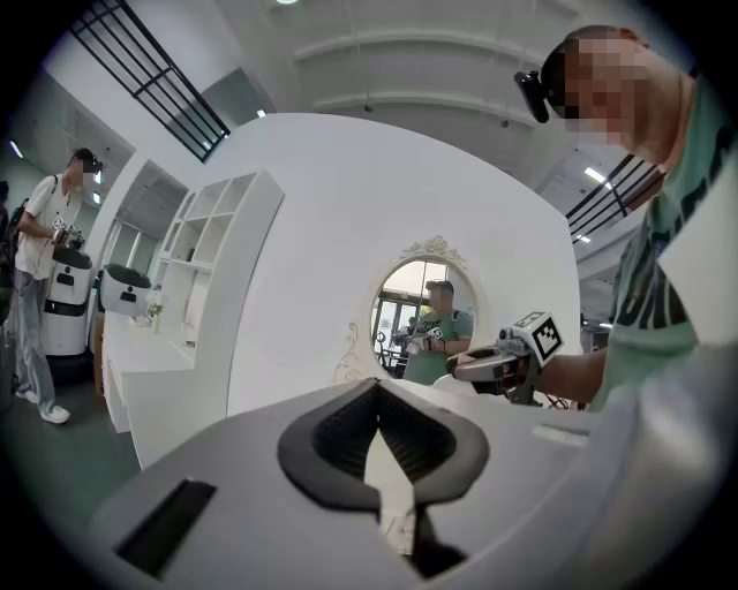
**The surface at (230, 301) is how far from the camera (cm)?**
81.5 cm

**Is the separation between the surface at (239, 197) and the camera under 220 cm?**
Yes

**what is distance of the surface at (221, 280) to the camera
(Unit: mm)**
747 mm

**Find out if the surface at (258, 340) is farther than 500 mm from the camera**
Yes

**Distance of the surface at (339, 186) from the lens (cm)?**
98.8 cm

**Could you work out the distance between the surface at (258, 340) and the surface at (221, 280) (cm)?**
38.0 cm

